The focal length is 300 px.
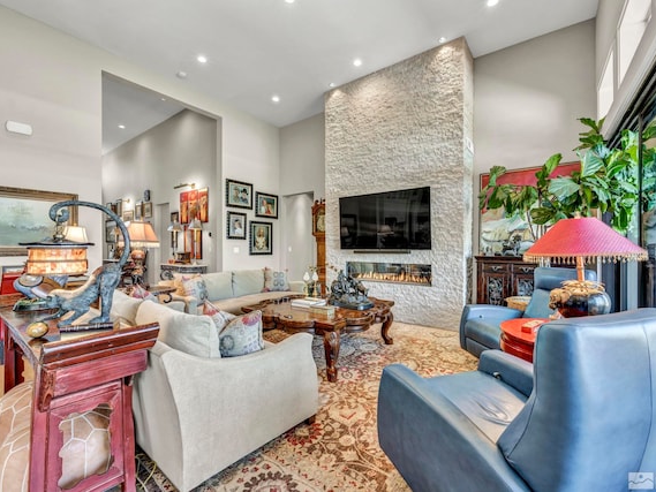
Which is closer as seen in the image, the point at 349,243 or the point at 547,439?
the point at 547,439

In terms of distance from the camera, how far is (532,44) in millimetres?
4203

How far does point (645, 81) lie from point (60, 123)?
19.9 feet

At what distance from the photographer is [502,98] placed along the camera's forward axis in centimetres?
442

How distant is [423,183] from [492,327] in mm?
2652

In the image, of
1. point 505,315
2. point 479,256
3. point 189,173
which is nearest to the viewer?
point 505,315

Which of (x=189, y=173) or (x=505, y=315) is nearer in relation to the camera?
(x=505, y=315)

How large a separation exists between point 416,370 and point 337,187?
143 inches

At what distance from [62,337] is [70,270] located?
29cm

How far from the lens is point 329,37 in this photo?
412 centimetres

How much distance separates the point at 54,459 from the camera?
117 centimetres

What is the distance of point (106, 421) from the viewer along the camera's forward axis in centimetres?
147

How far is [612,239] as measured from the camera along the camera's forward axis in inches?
62.5

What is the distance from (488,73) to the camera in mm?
4538

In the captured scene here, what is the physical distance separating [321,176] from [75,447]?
5.64 metres

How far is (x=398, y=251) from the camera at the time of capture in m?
4.84

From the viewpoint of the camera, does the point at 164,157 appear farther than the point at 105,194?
No

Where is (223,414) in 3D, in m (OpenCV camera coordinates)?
(-0.52, 0.84, 1.48)

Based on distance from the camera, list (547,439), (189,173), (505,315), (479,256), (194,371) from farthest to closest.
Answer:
(189,173)
(479,256)
(505,315)
(194,371)
(547,439)

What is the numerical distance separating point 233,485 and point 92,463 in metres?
0.64

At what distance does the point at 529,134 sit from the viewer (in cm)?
420

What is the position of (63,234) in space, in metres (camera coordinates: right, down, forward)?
(-1.25, -0.06, 1.41)

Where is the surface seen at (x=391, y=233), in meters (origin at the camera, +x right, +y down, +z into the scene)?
(1.05, -0.21, 4.89)
